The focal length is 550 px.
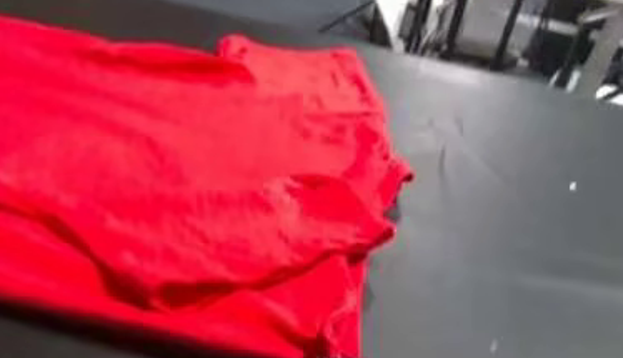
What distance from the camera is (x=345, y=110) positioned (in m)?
0.471

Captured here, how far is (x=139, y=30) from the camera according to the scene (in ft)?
1.891

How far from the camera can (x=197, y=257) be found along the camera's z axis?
274 millimetres

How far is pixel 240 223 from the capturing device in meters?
0.301

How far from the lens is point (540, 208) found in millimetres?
404

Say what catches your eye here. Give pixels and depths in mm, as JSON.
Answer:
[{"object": "shirt", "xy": [105, 157], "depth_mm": 343}]

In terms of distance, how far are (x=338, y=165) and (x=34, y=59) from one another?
0.845ft

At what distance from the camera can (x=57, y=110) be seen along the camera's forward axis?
0.387m

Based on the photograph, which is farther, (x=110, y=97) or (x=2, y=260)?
(x=110, y=97)

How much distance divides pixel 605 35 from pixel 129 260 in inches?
63.33

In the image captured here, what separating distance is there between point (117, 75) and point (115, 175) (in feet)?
0.504

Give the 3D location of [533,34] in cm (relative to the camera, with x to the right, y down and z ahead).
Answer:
(146.2, -94.3, 373.9)

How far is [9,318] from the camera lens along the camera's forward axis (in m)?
0.241

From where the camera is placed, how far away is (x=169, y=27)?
1.971 feet

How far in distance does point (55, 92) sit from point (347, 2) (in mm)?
4131

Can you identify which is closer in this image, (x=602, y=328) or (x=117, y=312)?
(x=117, y=312)

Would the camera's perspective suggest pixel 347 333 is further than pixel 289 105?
No

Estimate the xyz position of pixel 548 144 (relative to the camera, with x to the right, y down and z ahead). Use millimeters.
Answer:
(215, -31, 505)
